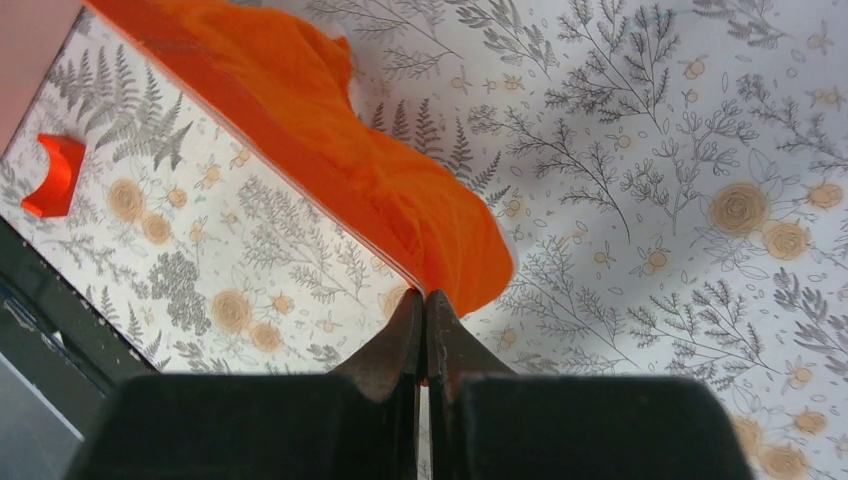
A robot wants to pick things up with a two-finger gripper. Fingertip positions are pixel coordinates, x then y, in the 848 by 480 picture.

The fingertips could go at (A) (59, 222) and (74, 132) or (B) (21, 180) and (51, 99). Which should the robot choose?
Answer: A

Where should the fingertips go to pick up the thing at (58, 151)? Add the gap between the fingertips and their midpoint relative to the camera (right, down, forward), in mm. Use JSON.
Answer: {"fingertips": [[54, 219], [65, 129]], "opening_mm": 89, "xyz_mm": [-356, -67, 412]}

